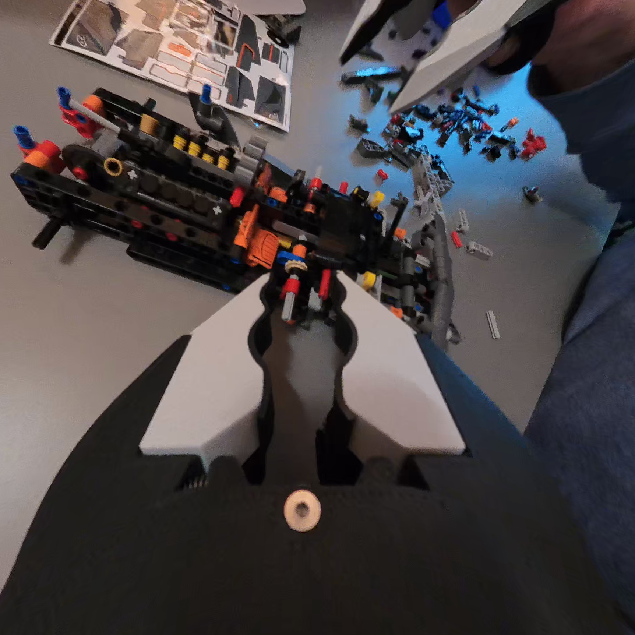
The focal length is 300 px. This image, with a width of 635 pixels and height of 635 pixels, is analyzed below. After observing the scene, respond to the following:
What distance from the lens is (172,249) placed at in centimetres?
15.0

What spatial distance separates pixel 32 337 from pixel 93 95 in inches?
5.07

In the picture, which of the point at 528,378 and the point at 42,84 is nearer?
the point at 42,84

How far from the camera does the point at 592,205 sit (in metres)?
0.44

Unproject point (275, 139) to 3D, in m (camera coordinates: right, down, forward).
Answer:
(-0.034, -0.142, 0.226)

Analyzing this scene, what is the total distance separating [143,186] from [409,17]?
21.1 centimetres

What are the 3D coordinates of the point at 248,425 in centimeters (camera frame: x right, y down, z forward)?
(-1.6, 2.5, 6.9)

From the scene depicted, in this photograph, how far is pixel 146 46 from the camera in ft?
0.67

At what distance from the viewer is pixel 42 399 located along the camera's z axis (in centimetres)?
11.7

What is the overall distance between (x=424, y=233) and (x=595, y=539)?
20.1cm

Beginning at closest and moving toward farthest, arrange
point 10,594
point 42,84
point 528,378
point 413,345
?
point 10,594 → point 413,345 → point 42,84 → point 528,378

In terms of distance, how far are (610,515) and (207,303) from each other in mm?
247

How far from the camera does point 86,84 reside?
175mm

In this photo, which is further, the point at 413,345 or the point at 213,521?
the point at 413,345

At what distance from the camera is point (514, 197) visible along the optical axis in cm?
35.4

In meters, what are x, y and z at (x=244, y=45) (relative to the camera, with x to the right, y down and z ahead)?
(-0.066, -0.245, 0.251)

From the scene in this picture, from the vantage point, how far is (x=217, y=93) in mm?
214

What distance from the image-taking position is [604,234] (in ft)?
1.36

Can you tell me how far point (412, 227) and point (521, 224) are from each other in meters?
0.17

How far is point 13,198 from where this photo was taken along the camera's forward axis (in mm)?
136

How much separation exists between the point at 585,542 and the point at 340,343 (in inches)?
7.71

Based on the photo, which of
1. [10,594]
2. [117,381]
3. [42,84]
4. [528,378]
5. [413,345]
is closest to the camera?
[10,594]

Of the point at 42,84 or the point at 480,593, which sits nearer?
the point at 480,593
